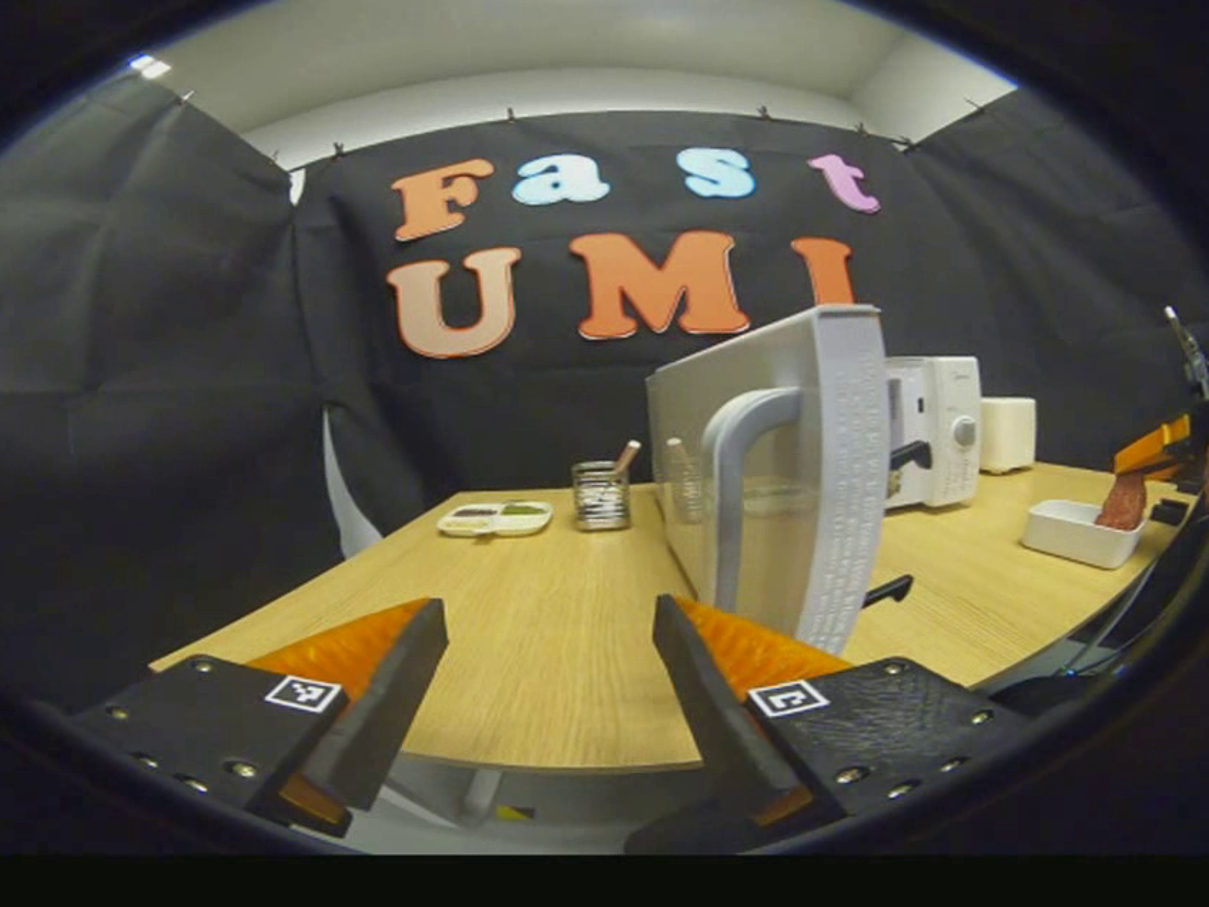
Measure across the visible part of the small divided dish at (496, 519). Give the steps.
Actual span ≈ 17.1 cm
Opposite edges: (438, 521), (552, 518)
Apparent span = √((552 − 438)² + (521 − 518)²) = 114 px
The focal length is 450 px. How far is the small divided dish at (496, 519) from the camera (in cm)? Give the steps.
Depth = focal length × actual span ÷ apparent span = 450 × 17.1 ÷ 114 = 67.5 cm
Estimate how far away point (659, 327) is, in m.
0.956
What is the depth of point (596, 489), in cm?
62.1
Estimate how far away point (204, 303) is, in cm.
73.9
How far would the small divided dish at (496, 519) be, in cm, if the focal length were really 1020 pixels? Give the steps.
Depth = focal length × actual span ÷ apparent span = 1020 × 17.1 ÷ 114 = 153.0 cm
